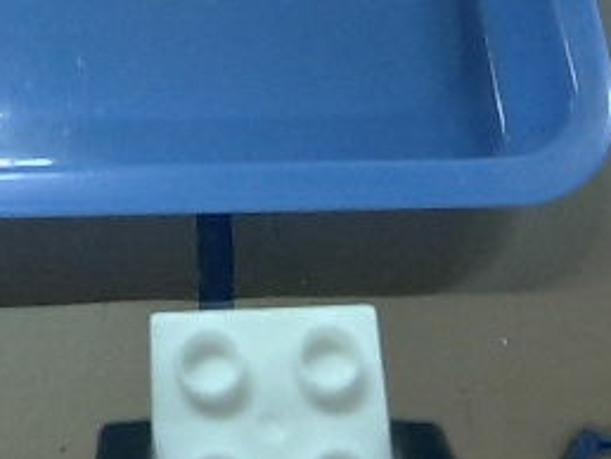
Can you estimate how far the point at (396, 337) is from the point at (27, 124)? [centimeters] My estimate is 12.6 cm.
What's the z-distance of the point at (226, 76) from the camera? [centimeters] About 34.3 cm from the camera.
Say how far the point at (226, 76) is from the point at (579, 244). [centimeters] About 11.8 cm.
need distance the point at (595, 114) to the point at (219, 197)
[centimeters] It's about 11.0 cm.
